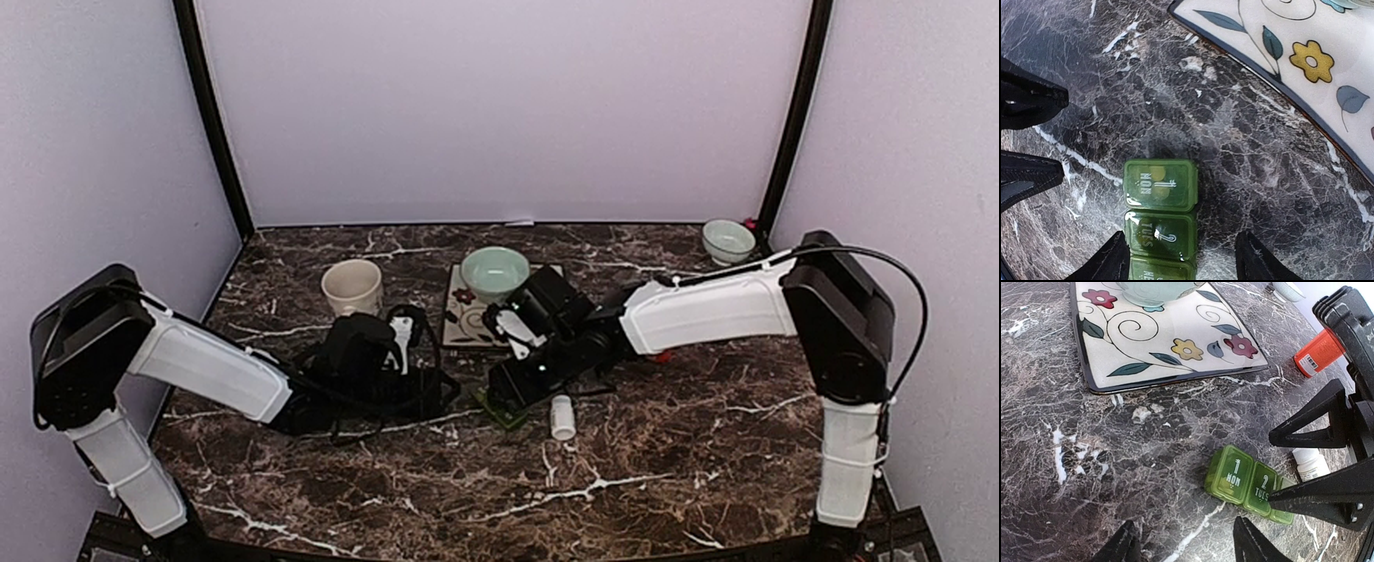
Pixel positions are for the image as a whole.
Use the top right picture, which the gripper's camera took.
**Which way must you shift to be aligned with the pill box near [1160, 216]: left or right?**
left

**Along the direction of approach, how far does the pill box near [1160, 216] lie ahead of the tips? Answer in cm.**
approx. 1.2 cm

